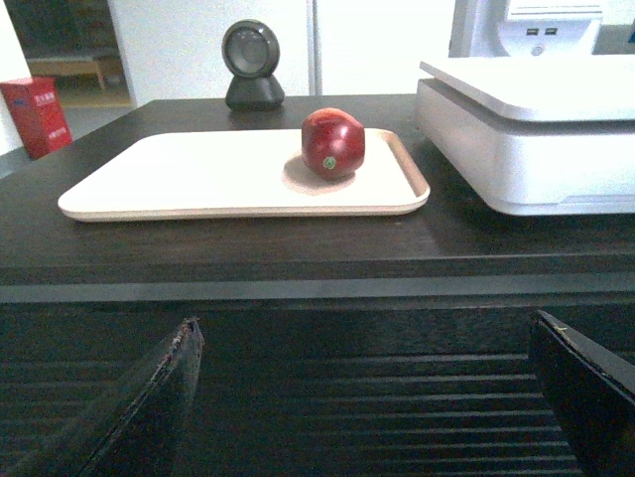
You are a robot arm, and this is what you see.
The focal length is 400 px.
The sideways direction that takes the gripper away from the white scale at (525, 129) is left.
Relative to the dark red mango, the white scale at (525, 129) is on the right in the image.
